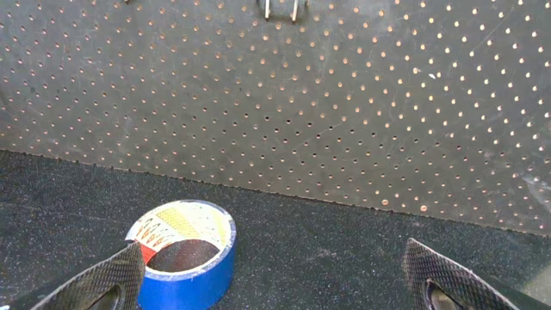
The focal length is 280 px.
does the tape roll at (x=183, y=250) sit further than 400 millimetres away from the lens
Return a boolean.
false
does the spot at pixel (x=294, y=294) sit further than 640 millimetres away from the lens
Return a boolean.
false
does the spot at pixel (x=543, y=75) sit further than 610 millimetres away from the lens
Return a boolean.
false
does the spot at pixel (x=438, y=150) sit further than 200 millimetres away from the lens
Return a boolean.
true
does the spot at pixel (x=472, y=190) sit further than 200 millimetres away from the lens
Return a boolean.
true
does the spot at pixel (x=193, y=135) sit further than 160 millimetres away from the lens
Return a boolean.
true
